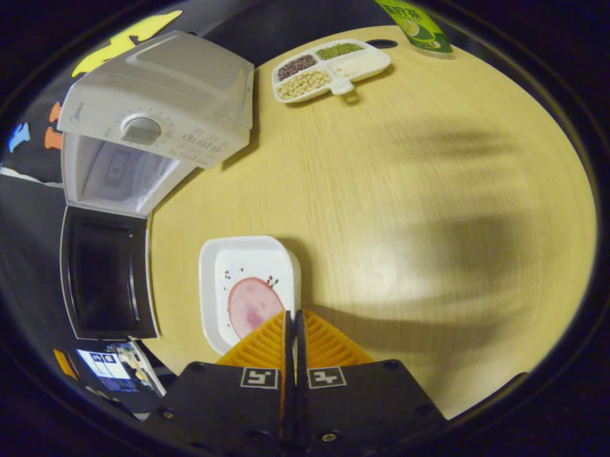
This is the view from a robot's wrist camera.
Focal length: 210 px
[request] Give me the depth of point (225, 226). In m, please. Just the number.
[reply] 0.235
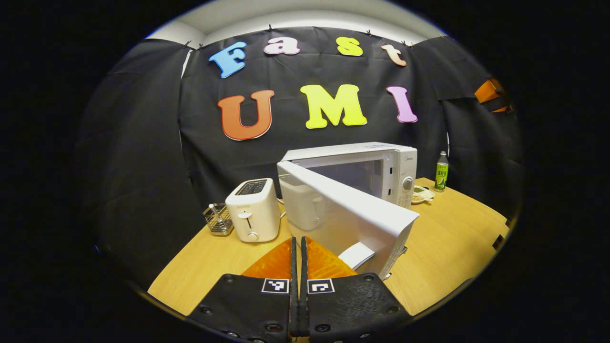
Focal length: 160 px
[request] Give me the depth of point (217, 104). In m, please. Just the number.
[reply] 0.604
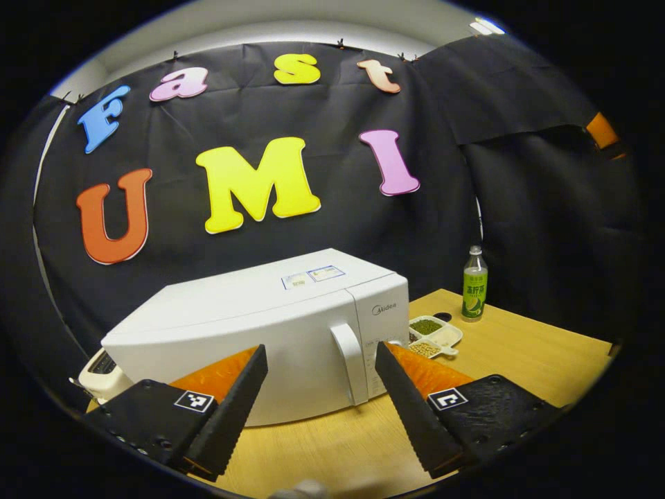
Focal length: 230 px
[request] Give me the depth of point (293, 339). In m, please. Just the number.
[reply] 0.200
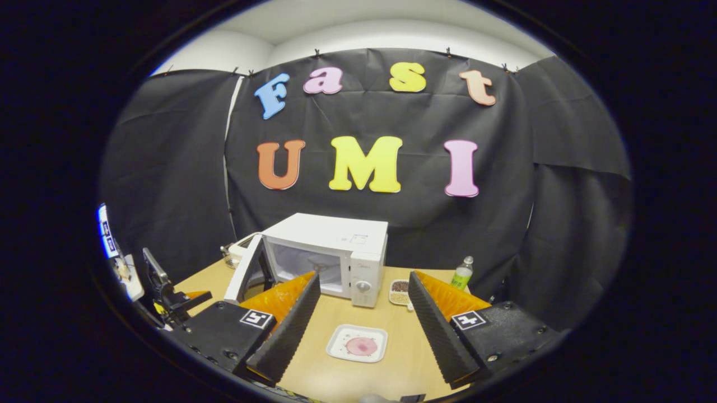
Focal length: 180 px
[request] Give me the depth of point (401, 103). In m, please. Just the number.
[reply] 0.754
